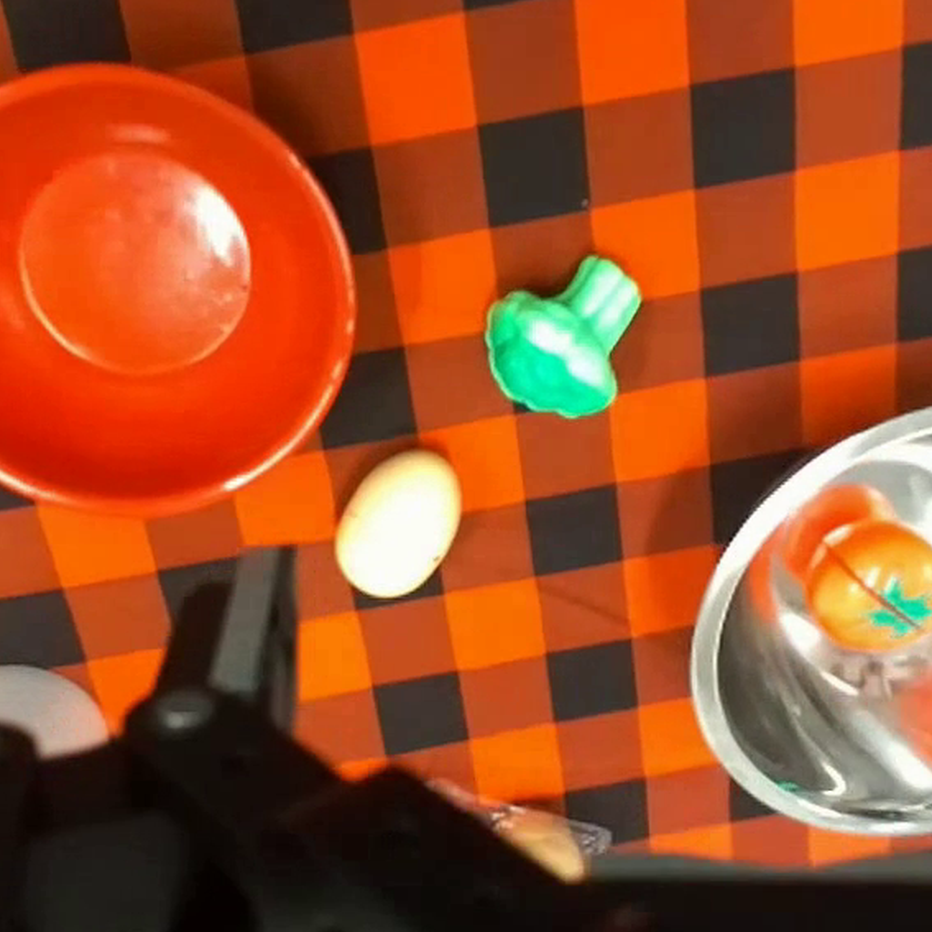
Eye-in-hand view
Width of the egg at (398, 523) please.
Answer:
Around 43 millimeters
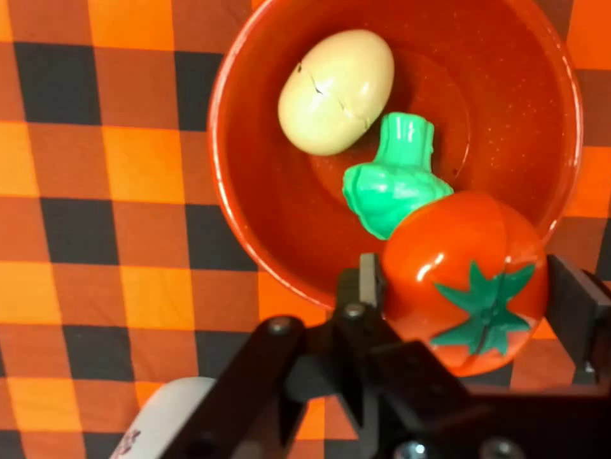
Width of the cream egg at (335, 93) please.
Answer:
Around 43 millimeters
